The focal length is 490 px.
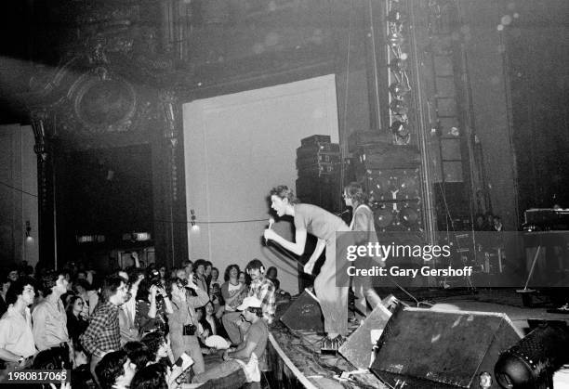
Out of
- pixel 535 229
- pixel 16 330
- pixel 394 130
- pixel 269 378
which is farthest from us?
pixel 394 130

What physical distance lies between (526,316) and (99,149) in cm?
992

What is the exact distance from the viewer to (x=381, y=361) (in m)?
2.55

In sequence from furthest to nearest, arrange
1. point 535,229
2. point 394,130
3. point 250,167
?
point 250,167 → point 394,130 → point 535,229

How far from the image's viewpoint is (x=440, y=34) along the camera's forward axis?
8.99m

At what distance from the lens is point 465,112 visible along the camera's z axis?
8.95m

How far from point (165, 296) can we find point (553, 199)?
6798 mm

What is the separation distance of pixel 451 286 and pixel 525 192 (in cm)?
266

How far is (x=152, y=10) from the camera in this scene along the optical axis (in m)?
10.8

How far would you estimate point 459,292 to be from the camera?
20.6ft

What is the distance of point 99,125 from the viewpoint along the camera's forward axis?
448 inches

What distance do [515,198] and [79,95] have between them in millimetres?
9588

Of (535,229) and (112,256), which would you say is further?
(112,256)

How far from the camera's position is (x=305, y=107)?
9.72m

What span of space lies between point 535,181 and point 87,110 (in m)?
9.57

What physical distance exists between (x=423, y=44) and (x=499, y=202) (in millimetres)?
3283

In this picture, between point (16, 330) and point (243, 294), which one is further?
point (243, 294)

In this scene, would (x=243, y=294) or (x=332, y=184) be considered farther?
(x=332, y=184)

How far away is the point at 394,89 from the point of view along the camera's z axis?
7.03 meters

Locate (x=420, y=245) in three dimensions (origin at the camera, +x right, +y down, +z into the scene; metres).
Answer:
(1.80, 0.68, 6.46)

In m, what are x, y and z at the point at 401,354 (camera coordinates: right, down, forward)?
(0.59, 0.81, 2.49)

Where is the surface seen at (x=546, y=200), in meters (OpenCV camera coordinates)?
(4.42, 0.11, 8.27)

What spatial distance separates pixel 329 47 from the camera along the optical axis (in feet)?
29.7
